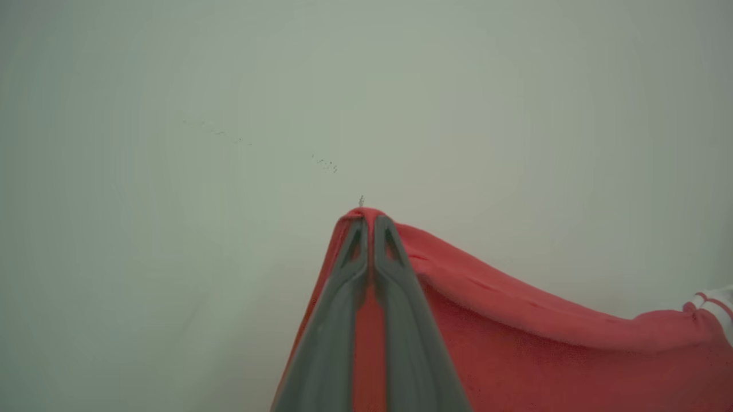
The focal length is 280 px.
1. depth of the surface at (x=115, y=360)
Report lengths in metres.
0.173 metres.
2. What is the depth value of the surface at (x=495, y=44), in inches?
Estimated at 15.2 inches.
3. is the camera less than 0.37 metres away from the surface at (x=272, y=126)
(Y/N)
Y.
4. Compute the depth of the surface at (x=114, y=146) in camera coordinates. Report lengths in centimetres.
It's 16.2 centimetres away.
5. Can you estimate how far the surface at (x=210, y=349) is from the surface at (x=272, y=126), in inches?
Just about 6.4 inches.
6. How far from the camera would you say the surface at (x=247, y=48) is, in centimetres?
About 19.1 centimetres.
